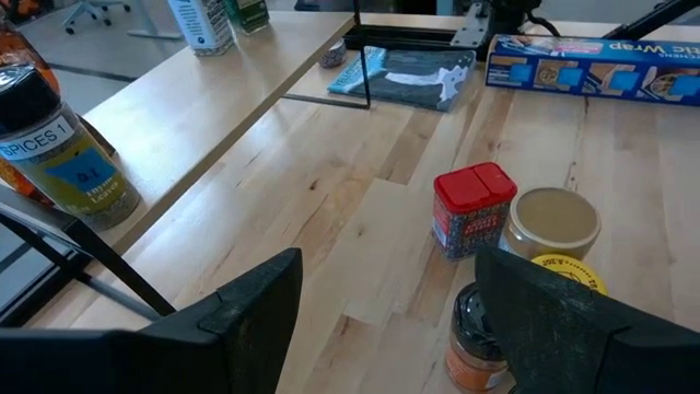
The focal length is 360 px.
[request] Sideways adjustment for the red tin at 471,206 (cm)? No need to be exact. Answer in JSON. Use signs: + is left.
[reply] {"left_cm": -9}
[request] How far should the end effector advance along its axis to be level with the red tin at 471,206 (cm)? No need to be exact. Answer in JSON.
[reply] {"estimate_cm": 19}
